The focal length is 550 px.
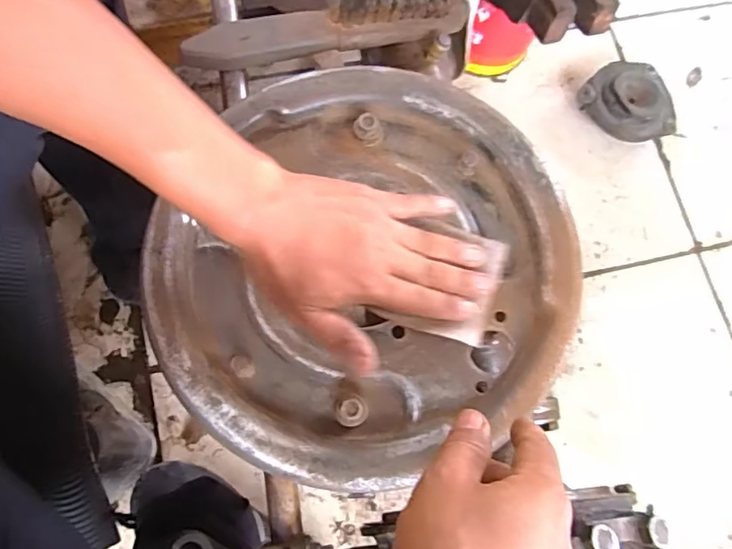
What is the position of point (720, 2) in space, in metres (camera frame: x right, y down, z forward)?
(0.566, -0.436, 0.935)

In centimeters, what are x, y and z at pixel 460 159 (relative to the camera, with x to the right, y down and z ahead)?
(6.9, -8.5, 41.7)

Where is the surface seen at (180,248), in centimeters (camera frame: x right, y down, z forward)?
(-13.2, -1.8, 38.4)

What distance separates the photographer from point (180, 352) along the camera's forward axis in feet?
1.19

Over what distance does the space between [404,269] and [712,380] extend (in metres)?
0.62

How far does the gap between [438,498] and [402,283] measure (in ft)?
0.55

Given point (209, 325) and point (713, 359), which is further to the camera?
point (713, 359)

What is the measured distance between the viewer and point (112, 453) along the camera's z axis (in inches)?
20.90

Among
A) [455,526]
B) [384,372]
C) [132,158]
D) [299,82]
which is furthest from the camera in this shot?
[299,82]

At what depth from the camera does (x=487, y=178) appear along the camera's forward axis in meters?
0.41

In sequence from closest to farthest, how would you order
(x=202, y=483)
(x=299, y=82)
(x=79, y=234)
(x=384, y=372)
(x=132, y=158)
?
(x=132, y=158) < (x=384, y=372) < (x=299, y=82) < (x=202, y=483) < (x=79, y=234)

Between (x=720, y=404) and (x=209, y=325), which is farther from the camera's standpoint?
(x=720, y=404)

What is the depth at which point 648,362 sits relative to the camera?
0.77 meters

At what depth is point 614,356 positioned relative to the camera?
766 millimetres

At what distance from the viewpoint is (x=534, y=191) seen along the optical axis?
0.40m

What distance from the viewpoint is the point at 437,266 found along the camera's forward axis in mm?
379

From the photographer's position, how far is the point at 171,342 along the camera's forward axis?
36.1cm

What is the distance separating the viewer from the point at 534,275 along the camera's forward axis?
0.39m

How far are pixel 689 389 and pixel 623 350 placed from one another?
100 mm

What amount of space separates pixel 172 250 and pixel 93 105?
0.408 feet

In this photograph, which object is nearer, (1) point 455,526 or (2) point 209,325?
(1) point 455,526

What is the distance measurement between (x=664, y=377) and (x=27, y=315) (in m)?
0.77

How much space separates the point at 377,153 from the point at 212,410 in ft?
0.72
